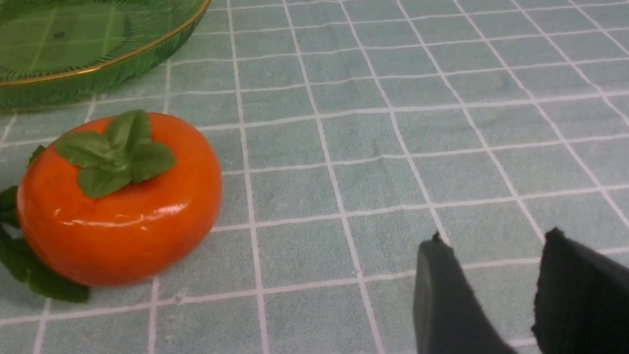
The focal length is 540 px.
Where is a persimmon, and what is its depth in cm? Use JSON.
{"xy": [121, 188], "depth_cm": 21.4}
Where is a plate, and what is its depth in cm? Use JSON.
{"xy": [41, 15], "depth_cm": 42.1}
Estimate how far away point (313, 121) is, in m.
0.324
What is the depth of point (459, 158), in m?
0.297
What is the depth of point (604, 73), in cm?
34.7
